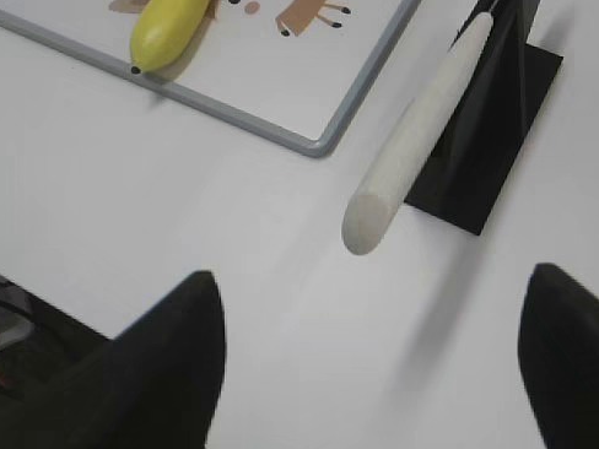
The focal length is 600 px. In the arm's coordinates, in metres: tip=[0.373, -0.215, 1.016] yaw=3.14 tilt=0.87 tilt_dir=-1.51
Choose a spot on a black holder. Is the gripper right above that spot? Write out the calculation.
Black holder: pixel (460, 178)
Spot straight below the gripper: (401, 420)
Gap right in the picture ~ 0.045 m
Gap up in the picture ~ 0.145 m
Picture right, in the arm's axes = (cos(yaw), sin(yaw)) = (cos(3.14), sin(3.14)) = (-1.000, 0.002)
Picture up, in the arm's axes = (-sin(yaw), cos(yaw)) = (-0.002, -1.000)
Move = gap right * picture right + gap up * picture up = 0.045 * (-1.000, 0.002) + 0.145 * (-0.002, -1.000) = (-0.045, -0.145) m
Goal = tip + move = (0.373, -0.215) + (-0.045, -0.145) = (0.328, -0.360) m
Length of the move = sqrt((-0.045)**2 + (-0.145)**2) = 0.152 m
Lined up (within 0.02 m)? 0.152 >= 0.02, so no
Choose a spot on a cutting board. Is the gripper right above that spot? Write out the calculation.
Cutting board: pixel (313, 5)
Spot straight below the gripper: (401, 420)
Gap right in the picture ~ -0.054 m
Gap up in the picture ~ 0.293 m
Picture right, in the arm's axes = (cos(yaw), sin(yaw)) = (cos(3.14), sin(3.14)) = (-1.000, 0.002)
Picture up, in the arm's axes = (-sin(yaw), cos(yaw)) = (-0.002, -1.000)
Move = gap right * picture right + gap up * picture up = -0.054 * (-1.000, 0.002) + 0.293 * (-0.002, -1.000) = (0.053, -0.293) m
Goal = tip + move = (0.373, -0.215) + (0.053, -0.293) = (0.426, -0.508) m
Length of the move = sqrt(0.053**2 + (-0.293)**2) = 0.298 m
Lined up (within 0.02 m)? 0.298 >= 0.02, so no
